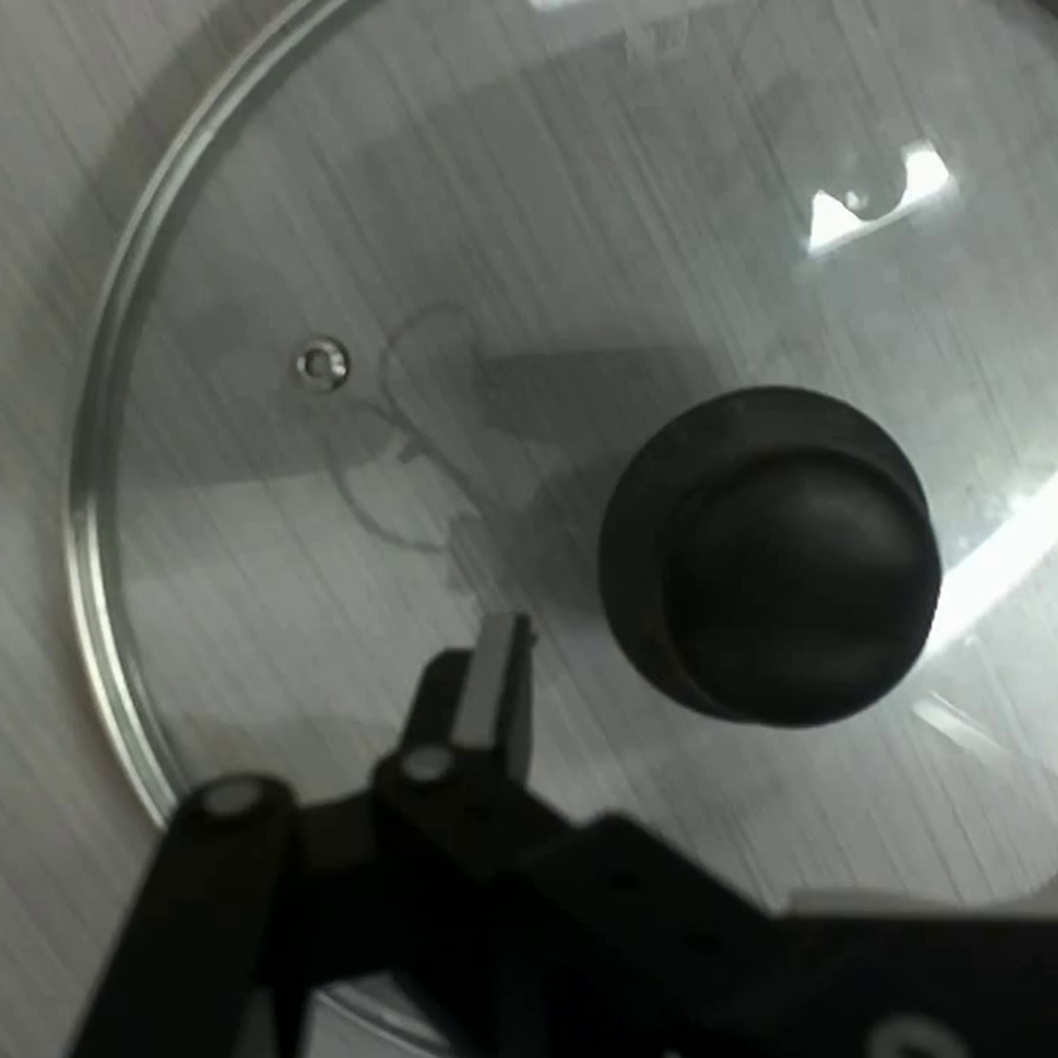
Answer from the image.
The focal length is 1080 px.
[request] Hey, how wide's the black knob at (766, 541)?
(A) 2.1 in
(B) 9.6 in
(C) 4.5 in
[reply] A
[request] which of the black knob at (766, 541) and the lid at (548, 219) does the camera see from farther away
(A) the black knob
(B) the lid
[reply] B
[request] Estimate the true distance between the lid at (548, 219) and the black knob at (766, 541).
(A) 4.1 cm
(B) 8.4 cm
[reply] B
